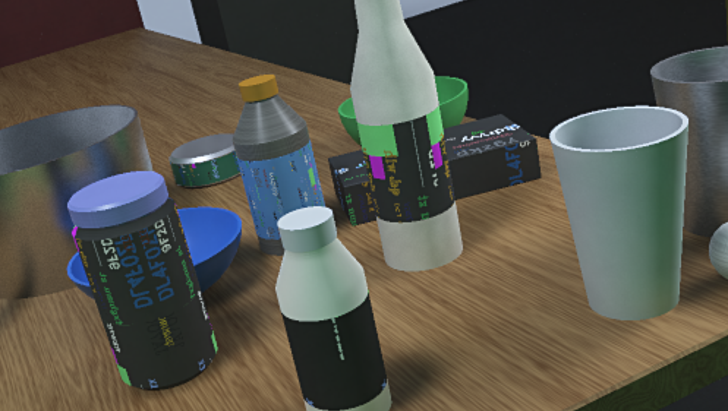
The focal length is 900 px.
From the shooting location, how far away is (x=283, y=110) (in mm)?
717

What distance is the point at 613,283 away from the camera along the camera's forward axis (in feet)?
1.795

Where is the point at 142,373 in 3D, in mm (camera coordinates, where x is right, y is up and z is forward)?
(-143, -109, 567)

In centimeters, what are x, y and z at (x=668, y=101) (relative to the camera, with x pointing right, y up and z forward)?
(19.7, 6.7, 60.7)

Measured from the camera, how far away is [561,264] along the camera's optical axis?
639 mm

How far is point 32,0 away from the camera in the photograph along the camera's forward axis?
2.120 m

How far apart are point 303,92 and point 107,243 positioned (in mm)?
745

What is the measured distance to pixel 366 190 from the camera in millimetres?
764

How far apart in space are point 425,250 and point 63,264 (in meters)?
0.318

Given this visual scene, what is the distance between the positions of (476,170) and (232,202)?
0.836 feet

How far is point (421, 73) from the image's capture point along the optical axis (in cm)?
62.6

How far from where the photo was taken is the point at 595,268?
1.806 feet

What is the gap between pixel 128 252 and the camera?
0.535 m

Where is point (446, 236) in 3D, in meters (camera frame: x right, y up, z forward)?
(0.060, -0.023, 0.666)

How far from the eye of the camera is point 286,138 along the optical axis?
0.709 meters
